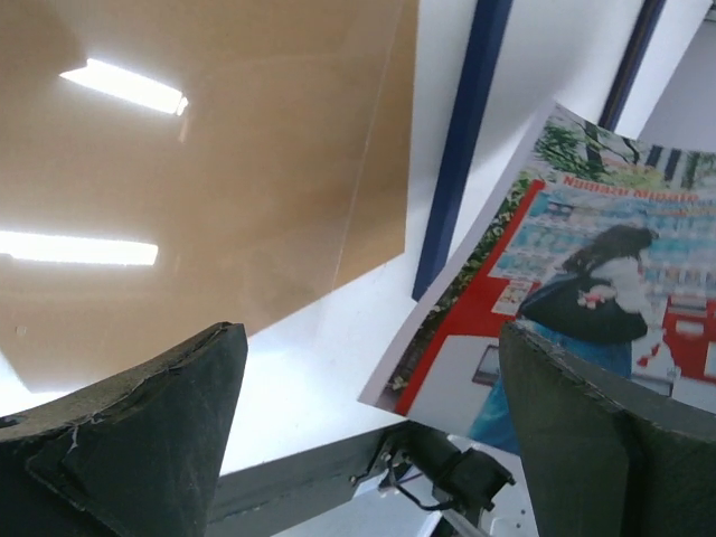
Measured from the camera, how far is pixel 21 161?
232 mm

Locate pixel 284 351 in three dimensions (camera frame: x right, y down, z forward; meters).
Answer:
(-0.066, 0.073, 0.424)

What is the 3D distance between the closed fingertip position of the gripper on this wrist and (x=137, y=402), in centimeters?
7.6

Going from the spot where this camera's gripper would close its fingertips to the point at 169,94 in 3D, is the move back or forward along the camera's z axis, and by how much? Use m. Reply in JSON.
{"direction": "forward", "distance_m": 0.114}

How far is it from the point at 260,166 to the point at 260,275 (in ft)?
0.281

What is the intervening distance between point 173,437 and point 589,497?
8.1 cm

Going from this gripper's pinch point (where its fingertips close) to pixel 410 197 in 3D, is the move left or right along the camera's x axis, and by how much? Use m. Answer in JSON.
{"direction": "right", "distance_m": 0.045}

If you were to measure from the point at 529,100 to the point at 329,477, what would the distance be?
0.495m

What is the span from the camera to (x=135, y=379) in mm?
94

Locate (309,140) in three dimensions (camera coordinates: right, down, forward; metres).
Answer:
(-0.035, -0.089, 0.338)

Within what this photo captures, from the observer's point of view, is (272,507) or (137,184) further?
(272,507)

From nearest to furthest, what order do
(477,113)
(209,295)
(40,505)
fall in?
(40,505)
(209,295)
(477,113)

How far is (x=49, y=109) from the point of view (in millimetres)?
230

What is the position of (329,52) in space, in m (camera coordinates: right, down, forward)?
(-0.020, -0.142, 0.317)

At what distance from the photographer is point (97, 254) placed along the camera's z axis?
0.276m

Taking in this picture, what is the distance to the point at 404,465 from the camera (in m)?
0.713

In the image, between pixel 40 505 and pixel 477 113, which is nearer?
pixel 40 505

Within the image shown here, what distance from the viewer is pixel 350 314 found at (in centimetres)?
46.6

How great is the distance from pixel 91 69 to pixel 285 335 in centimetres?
24.6

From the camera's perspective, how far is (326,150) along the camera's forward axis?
0.352 m

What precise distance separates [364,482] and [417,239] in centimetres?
39.0

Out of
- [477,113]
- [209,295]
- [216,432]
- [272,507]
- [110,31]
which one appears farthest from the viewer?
[272,507]

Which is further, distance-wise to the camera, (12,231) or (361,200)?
(361,200)

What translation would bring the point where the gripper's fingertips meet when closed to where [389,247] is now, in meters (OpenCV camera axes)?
(0.027, -0.039, 0.310)

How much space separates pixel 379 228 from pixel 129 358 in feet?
0.745

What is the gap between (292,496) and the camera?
0.552 meters

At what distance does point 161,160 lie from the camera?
0.905 ft
